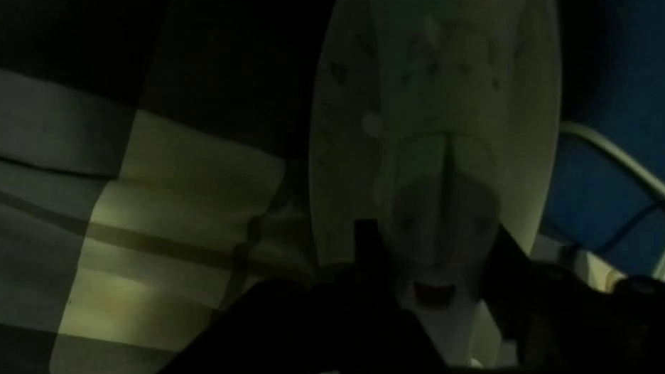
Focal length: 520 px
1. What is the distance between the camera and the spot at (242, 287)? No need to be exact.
28 centimetres.
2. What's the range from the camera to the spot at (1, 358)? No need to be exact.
26 centimetres.
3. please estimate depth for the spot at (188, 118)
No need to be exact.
24 centimetres.
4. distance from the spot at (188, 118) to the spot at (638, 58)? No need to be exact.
22 centimetres.
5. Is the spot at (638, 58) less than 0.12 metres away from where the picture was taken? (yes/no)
No.
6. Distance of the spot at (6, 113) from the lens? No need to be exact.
22 centimetres.
